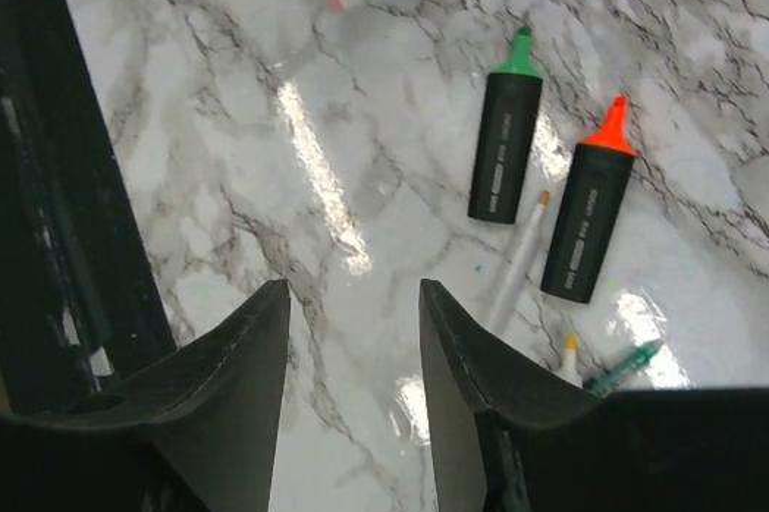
The camera is separated from the green highlighter at <514, 84> by twenty-eight centimetres.
Going straight from the green highlighter at <514, 84> to the orange highlighter at <602, 160> covers six centimetres.
The maximum extent of the orange highlighter at <602, 160> is roughly ten centimetres.
The longest measurement of the green highlighter at <514, 84> is around ten centimetres.
